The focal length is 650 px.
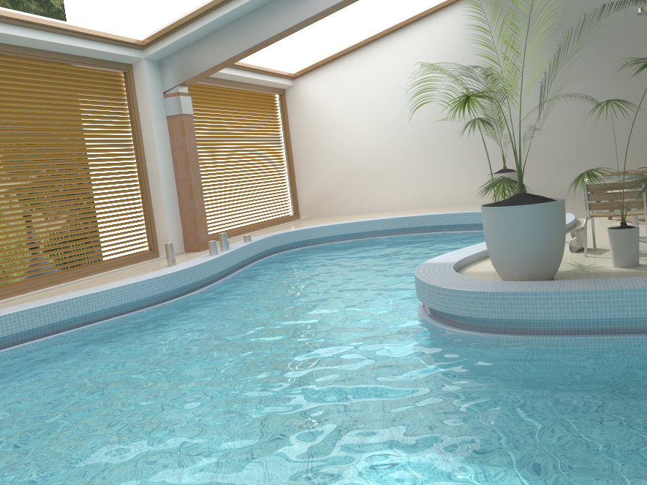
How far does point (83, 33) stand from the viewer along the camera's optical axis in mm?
8600

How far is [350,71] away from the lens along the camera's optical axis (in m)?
14.2

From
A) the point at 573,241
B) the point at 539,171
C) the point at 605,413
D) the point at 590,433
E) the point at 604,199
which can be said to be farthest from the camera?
the point at 539,171

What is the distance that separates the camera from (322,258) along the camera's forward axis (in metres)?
9.87

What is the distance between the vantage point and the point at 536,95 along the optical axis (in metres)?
12.8

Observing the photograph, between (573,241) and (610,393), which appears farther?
(573,241)

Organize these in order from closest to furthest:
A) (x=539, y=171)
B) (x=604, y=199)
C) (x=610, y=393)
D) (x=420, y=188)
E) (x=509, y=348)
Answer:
(x=610, y=393) < (x=509, y=348) < (x=604, y=199) < (x=539, y=171) < (x=420, y=188)

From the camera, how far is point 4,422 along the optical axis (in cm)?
409

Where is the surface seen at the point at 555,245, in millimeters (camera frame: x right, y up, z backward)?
(1806, -20, -5004)

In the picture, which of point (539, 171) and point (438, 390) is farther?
point (539, 171)

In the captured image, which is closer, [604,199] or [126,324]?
[604,199]

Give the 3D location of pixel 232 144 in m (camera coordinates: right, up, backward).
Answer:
(-1.84, 1.97, -13.11)

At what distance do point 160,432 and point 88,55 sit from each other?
6987 mm

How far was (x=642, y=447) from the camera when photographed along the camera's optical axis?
2782 millimetres

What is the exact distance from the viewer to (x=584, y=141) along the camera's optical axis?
1259 cm

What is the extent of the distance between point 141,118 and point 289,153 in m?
5.26

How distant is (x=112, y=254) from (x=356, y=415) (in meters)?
7.05

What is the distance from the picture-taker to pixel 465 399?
3572 millimetres

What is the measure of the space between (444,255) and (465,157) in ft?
24.2

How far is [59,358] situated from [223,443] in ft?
9.22

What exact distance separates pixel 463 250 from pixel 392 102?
782 cm

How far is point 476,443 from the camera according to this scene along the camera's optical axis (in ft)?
9.87

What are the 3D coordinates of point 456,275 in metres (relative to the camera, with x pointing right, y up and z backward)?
(1.12, -0.27, -5.45)
